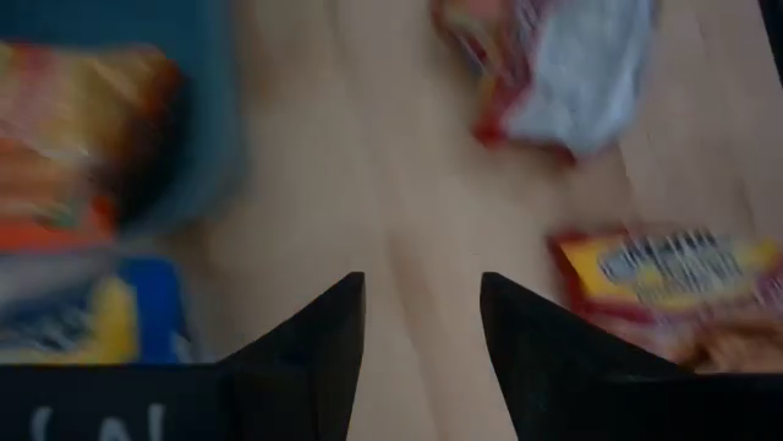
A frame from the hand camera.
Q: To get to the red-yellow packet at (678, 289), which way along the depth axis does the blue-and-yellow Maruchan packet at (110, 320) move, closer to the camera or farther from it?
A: farther
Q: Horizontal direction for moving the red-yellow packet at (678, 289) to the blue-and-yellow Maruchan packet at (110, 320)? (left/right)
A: left
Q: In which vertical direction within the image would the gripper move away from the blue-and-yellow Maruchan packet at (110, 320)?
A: up
